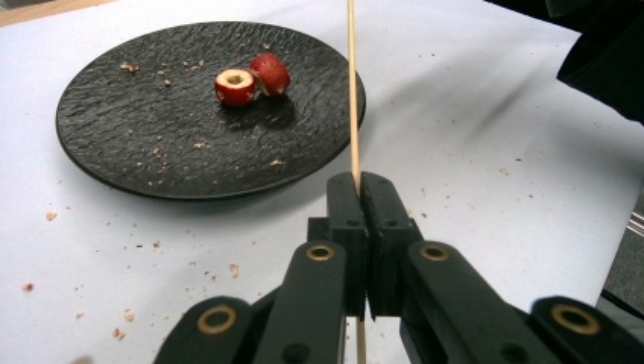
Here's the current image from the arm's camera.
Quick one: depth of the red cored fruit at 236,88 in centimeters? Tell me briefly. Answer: Estimated at 23.0 centimeters.
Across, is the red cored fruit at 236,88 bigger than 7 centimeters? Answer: nope
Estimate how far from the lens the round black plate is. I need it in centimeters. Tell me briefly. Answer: 21.7 centimeters from the camera.
